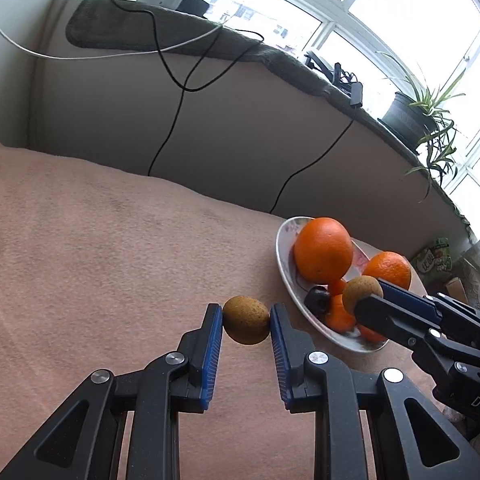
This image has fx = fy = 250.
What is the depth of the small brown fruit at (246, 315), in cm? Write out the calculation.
Real size ≈ 2.6 cm
Opposite edges: (246, 296), (246, 344)
Size in pixels = 344 - 296 = 48 px
Distance from the camera = focal length * real size / size in pixels = 250 * 2.6 / 48 = 13.5 cm
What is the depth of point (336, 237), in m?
0.237
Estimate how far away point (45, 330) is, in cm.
11.7
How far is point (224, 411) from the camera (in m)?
0.143
